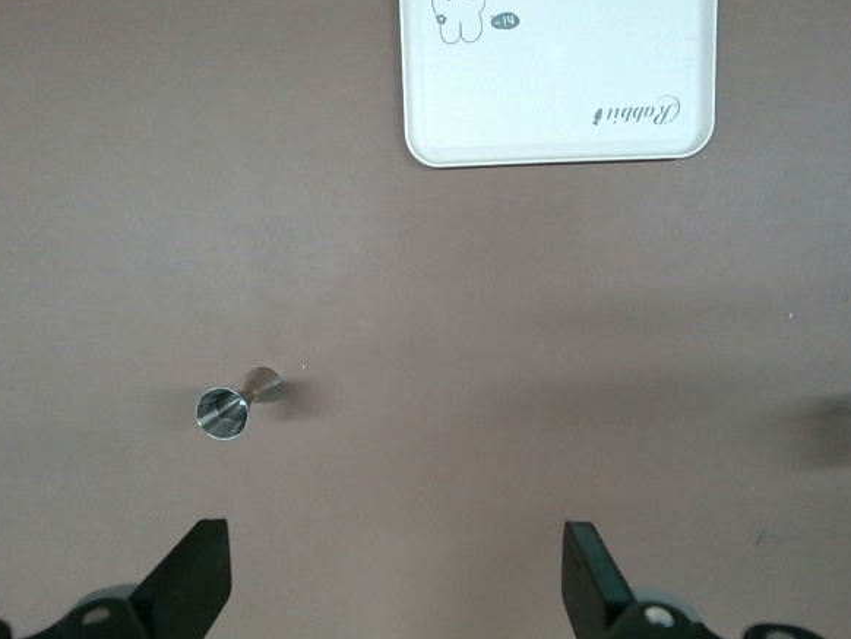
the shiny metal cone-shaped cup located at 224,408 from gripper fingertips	38.7 centimeters
